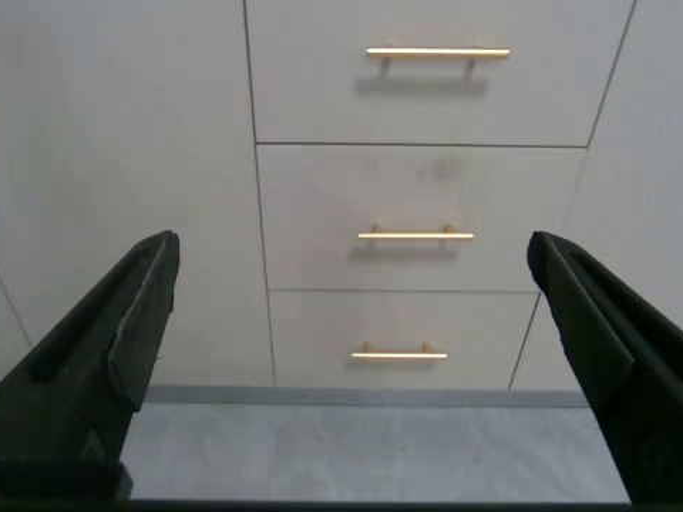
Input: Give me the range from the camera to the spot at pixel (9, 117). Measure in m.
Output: 0.544m
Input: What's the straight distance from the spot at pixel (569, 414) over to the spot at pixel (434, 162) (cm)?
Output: 59.9cm
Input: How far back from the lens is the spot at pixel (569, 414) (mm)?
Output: 895mm
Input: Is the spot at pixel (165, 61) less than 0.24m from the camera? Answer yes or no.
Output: no
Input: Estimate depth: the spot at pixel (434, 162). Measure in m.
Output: 0.606m
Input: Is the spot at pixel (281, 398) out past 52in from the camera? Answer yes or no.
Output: no
